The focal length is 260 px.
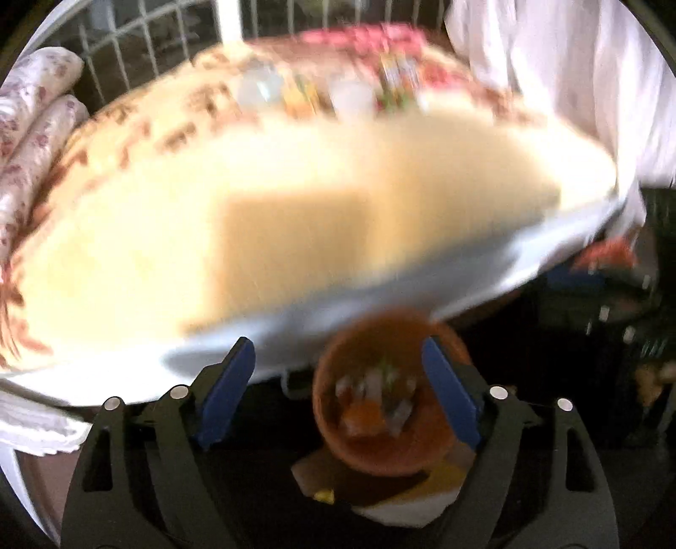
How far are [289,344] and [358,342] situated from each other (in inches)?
4.48

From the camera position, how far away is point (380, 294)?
1.061 ft

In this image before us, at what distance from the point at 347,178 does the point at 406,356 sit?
1.400ft

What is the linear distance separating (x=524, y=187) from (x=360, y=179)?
0.165 metres

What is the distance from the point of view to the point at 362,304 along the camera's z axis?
13.11 inches

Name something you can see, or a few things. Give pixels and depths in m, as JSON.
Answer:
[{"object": "tan blanket", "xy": [296, 203], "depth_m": 0.155}, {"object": "orange bin", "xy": [389, 448], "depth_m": 0.415}]

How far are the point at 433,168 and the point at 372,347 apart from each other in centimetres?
37.6

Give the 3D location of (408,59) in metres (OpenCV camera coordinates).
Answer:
(0.106, -0.334, 0.289)

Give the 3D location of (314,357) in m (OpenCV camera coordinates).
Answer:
(-0.048, 0.156, 0.476)

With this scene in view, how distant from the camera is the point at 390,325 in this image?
1.326 ft

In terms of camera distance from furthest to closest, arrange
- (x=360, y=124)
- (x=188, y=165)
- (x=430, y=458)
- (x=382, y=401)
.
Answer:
(x=382, y=401), (x=430, y=458), (x=360, y=124), (x=188, y=165)

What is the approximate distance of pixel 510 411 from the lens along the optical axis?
0.062 m

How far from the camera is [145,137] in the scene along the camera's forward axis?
0.240m

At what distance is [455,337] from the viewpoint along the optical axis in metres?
0.361

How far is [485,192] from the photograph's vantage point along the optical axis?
0.177m

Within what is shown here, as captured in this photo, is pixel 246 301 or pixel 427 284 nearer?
pixel 246 301

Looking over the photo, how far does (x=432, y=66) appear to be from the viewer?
0.421m

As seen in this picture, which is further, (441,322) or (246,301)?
(441,322)
